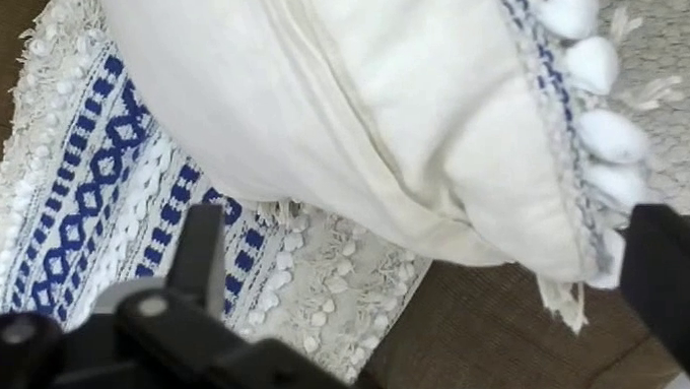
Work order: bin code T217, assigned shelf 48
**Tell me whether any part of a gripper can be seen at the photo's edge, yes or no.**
Yes

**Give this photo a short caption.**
Gripper above cream tasseled pillows

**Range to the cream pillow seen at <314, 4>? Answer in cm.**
23.9 cm or so.

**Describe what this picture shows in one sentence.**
Black gripper fingers reach toward a plain cream pillow side lying over a white woven textile with blue geometric patterns, on a brown surface.

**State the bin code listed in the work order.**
T217

